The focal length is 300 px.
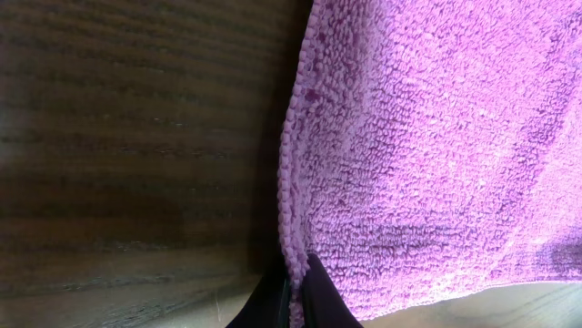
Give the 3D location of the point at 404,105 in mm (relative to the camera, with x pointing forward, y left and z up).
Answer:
(98, -37, 20)

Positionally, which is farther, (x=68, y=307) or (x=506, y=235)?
(x=506, y=235)

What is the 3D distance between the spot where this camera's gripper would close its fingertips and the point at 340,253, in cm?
1.8

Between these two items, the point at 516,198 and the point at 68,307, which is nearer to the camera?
the point at 68,307

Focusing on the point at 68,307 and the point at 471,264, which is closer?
the point at 68,307

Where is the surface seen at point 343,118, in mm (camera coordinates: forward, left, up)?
(87, -15, 13)

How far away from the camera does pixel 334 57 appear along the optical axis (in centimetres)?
8.0

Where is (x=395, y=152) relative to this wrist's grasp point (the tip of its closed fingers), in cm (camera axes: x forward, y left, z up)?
(0.6, -3.6, 3.8)

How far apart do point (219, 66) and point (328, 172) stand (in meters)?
0.043

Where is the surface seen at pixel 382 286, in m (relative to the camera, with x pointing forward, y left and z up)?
(0.113, -0.034, -0.047)

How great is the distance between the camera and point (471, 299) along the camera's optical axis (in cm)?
18.3

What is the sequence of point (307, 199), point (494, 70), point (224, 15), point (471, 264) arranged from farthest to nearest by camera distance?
point (471, 264)
point (494, 70)
point (307, 199)
point (224, 15)

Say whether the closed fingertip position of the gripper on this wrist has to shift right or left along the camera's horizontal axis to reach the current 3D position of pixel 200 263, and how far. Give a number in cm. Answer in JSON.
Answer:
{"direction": "left", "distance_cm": 2.5}

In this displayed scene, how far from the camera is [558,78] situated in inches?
5.45

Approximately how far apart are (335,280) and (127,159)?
0.241ft

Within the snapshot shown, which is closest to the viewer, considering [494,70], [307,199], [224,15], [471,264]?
[224,15]

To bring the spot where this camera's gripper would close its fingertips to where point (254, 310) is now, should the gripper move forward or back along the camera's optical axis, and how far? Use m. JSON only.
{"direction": "back", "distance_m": 0.036}

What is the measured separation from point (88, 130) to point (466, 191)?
13.7cm

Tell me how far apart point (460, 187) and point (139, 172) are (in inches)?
4.80

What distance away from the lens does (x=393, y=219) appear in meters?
0.108

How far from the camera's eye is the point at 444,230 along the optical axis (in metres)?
0.126

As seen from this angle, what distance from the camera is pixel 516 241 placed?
0.162 meters

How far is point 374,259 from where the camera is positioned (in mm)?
107

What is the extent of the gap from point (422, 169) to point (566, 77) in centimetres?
9.8

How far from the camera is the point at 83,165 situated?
0.061 metres

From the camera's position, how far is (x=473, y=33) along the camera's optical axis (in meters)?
0.105
